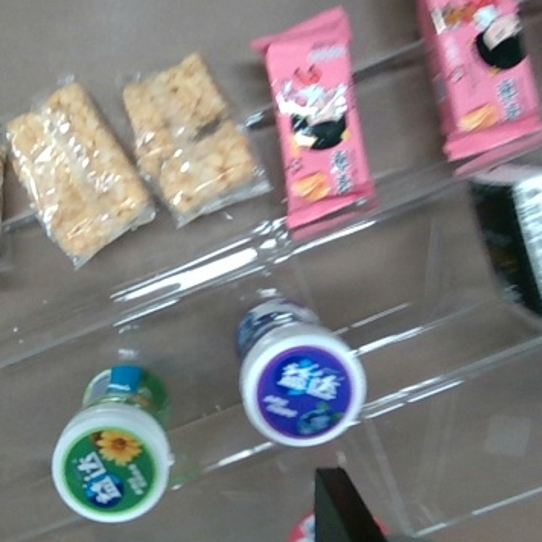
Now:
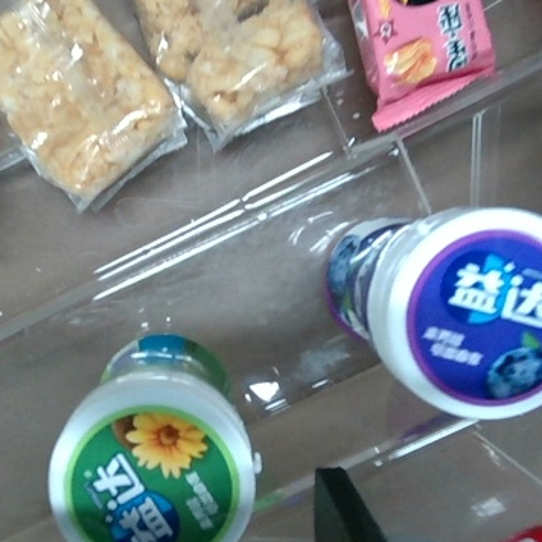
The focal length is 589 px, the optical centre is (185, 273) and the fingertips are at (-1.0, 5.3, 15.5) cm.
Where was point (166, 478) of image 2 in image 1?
[117, 466]
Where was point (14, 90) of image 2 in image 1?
[33, 172]
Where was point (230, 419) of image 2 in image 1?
[157, 436]
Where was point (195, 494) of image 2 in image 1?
[133, 475]
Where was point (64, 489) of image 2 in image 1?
[60, 468]
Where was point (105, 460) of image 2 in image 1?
[84, 454]
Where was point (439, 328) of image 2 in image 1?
[273, 396]
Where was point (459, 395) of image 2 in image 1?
[282, 432]
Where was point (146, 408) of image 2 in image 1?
[108, 428]
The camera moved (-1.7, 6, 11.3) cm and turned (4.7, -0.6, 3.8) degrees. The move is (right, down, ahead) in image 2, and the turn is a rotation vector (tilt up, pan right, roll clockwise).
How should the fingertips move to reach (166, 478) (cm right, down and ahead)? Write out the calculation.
Match in image 1: (117, 466)
Lens distortion: small
With the camera's turn undone = (117, 466) rotated by (-4.7, 0.6, -3.8) degrees = (136, 525)
Shift in y = 525 − 478 = 47 px
Pixels from centre = 525 − 273 = 252 px
Depth = (focal length × move down − pixels from centre × move ahead) / shift = (589 × 6 − 252 × 11.3) / 47 = (3534 − 2847.6) / 47 = 686.4 / 47 = 14.6 cm
Right of the camera = (x − centre x) × depth / focal length = (166 − 185) × 14.6 / 589 = -0.5 cm
Down from the camera = (y − centre y) × depth / focal length = (478 − 273) × 14.6 / 589 = 5.1 cm
Offset = (right, down, depth) − fingertips = (-0.5, 5.1, 14.6) − (-1.0, 5.3, 15.5) = (0.5, -0.2, -0.9) cm
Between the fingers? yes
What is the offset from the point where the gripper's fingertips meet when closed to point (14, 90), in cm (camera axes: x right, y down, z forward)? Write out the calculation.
Match in image 1: (33, 172)
Lens distortion: small
With the camera's turn undone = (33, 172) rotated by (-4.7, 0.6, -3.8) degrees = (36, 231)
Shift in y = 231 − 90 = 141 px
Pixels from centre = 231 − 273 = -42 px
Depth = (focal length × move down − pixels from centre × move ahead) / shift = (589 × 6 − (-42) × 11.3) / 141 = (3534 − (-474.6)) / 141 = 4008.6 / 141 = 28.4 cm
Right of the camera = (x − centre x) × depth / focal length = (14 − 185) × 28.4 / 589 = -8.2 cm
Down from the camera = (y − centre y) × depth / focal length = (90 − 273) × 28.4 / 589 = -8.8 cm
Offset = (right, down, depth) − fingertips = (-8.2, -8.8, 28.4) − (-1.0, 5.3, 15.5) = (-7.2, -14.1, 12.9) cm
Between the fingers? no
